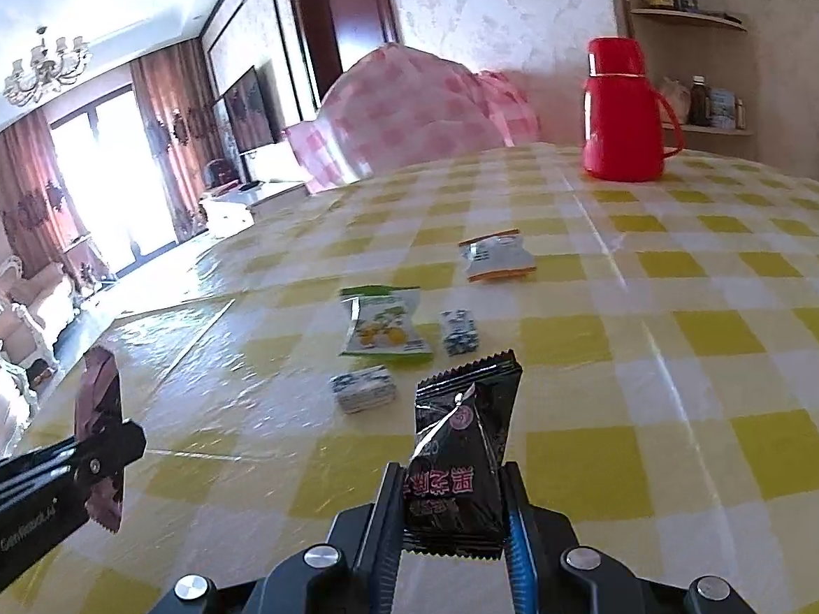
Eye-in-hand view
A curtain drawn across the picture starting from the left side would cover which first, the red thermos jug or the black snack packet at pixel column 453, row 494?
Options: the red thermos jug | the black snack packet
the black snack packet
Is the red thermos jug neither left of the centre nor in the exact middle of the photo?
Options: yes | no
yes
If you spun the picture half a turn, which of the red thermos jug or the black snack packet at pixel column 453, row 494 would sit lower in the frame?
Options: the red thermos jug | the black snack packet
the red thermos jug
